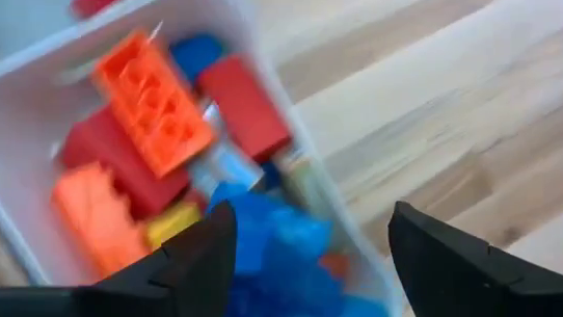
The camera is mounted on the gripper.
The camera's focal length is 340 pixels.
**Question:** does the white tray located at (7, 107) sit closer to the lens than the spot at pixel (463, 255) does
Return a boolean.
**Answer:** False

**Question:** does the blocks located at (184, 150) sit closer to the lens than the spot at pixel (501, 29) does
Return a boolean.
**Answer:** True

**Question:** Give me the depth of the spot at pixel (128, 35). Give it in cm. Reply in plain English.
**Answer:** The spot at pixel (128, 35) is at a depth of 16.3 centimetres.

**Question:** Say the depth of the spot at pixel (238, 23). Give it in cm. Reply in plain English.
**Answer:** The camera sees the spot at pixel (238, 23) at a depth of 17.7 centimetres.

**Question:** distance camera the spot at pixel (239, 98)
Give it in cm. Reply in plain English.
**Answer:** Measured from the camera, the spot at pixel (239, 98) is 18.8 centimetres away.

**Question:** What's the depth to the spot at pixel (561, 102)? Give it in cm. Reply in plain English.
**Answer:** Relative to the camera, the spot at pixel (561, 102) sits at a depth of 26.8 centimetres.

